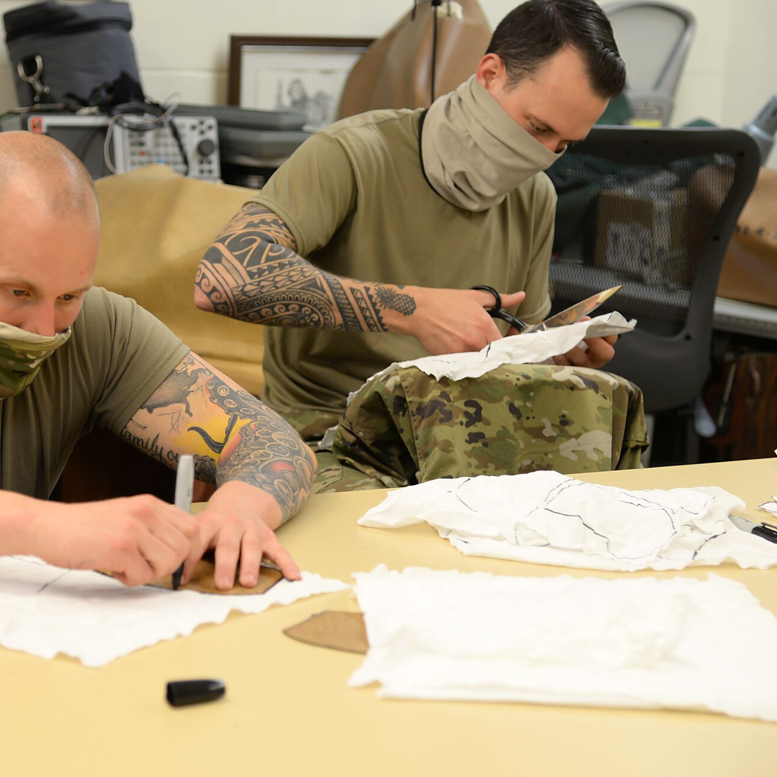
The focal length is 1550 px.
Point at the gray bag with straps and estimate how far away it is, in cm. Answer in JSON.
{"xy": [68, 49], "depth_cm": 284.9}
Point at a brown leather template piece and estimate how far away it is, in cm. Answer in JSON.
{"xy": [209, 580], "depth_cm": 150.1}
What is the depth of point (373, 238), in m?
2.20
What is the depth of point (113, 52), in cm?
288.7
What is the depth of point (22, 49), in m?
2.87
